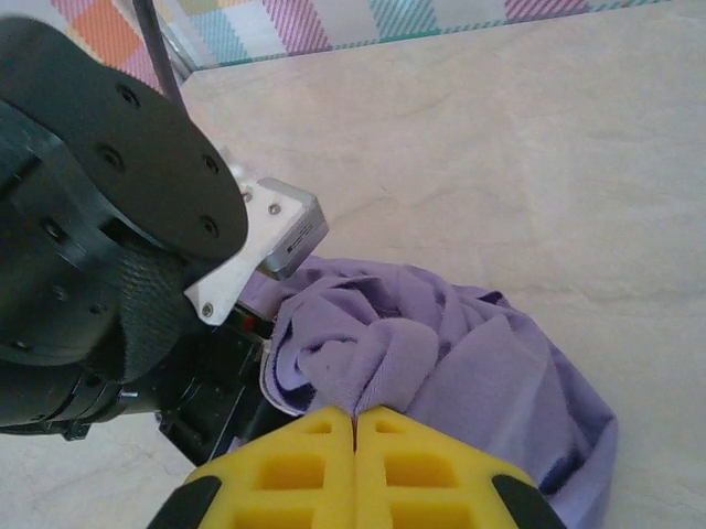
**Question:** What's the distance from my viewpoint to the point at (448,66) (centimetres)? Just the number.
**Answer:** 49.0

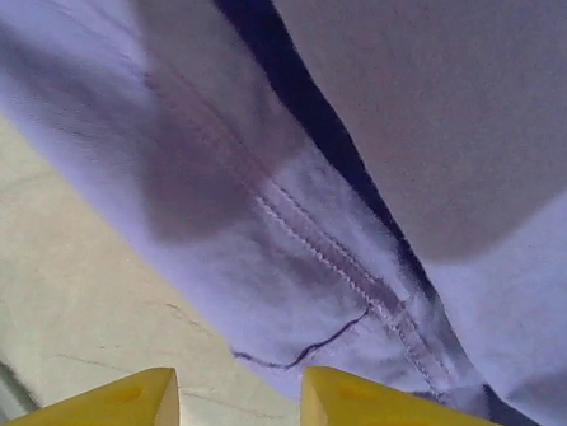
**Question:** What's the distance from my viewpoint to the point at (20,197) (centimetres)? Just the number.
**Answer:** 32.6

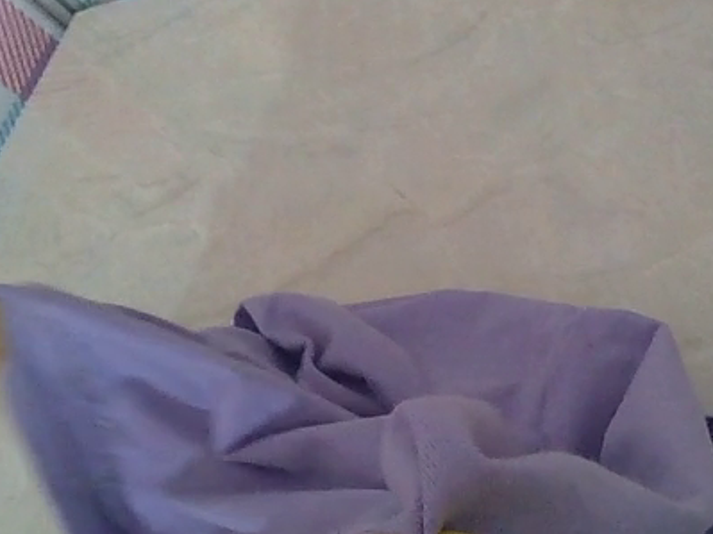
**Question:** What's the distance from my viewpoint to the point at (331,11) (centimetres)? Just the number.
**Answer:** 55.3

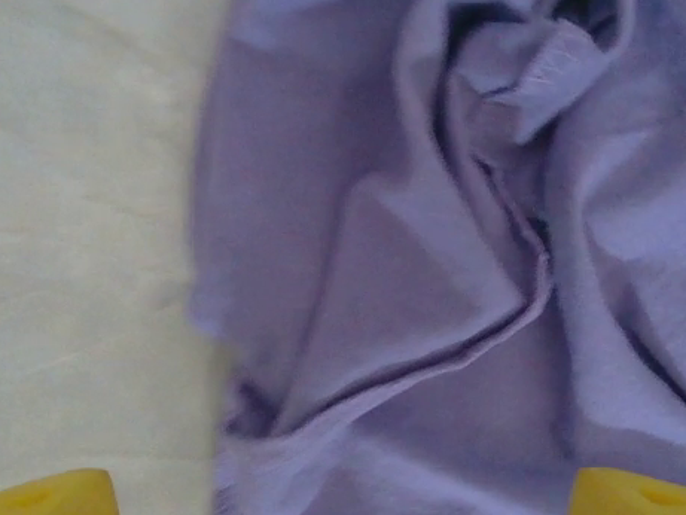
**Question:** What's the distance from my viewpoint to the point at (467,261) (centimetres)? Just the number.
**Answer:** 15.1

